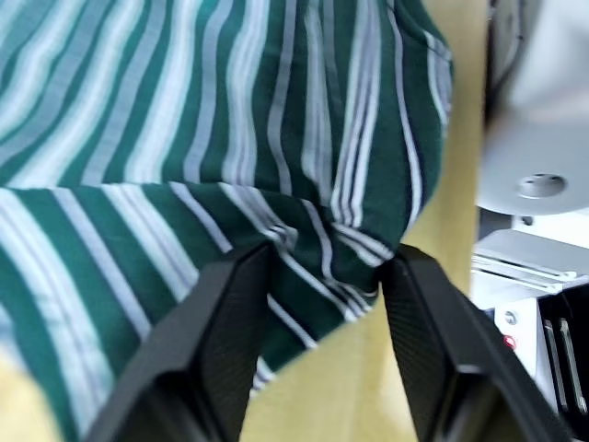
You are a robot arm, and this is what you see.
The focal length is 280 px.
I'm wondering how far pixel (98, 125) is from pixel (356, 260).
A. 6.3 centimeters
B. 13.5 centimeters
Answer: B
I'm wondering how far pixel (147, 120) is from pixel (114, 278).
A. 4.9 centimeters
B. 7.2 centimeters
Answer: B
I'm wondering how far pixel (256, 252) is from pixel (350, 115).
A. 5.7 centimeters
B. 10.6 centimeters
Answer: A
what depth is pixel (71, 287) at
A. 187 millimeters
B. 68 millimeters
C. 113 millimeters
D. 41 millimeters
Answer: C
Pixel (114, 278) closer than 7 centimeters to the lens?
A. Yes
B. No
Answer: B
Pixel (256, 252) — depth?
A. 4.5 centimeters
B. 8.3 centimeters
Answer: B
